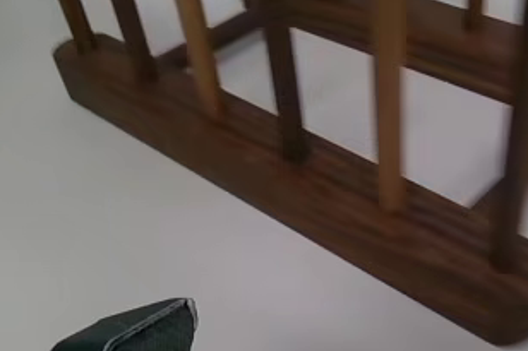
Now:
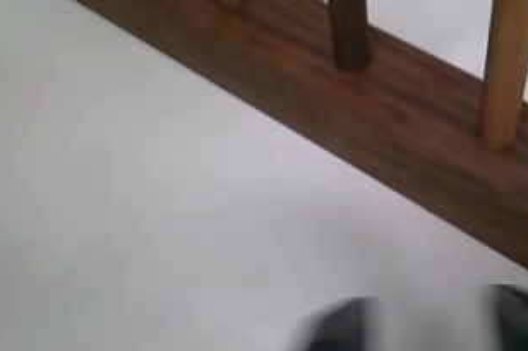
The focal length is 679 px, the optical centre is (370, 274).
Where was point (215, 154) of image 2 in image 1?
[138, 280]
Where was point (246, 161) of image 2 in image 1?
[162, 285]
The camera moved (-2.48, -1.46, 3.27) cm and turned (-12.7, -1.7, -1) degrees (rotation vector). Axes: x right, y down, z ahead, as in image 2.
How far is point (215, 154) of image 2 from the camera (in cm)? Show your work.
In image 1: (138, 280)
Lens distortion: small
With the camera's turn undone = (138, 280) rotated by (12.7, 1.7, 1) degrees = (156, 124)
Disparity in x = 156 - 215 = -59 px
Pixels from centre = 156 - 370 = -214 px
Depth = (focal length * move right - pixels from centre * move ahead) / disparity = (679 * (-2.48) - (-214) * 3.27) / (-59) = (-1683.92 - (-699.78)) / (-59) = -984.14 / (-59) = 16.7 cm
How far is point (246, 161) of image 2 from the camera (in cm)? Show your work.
In image 1: (162, 285)
Lens distortion: small
With the camera's turn undone = (162, 285) rotated by (12.7, 1.7, 1) degrees = (181, 130)
Disparity in x = 181 - 246 = -65 px
Pixels from centre = 181 - 370 = -189 px
Depth = (focal length * move right - pixels from centre * move ahead) / disparity = (679 * (-2.48) - (-189) * 3.27) / (-65) = (-1683.92 - (-618.03)) / (-65) = -1065.89 / (-65) = 16.4 cm
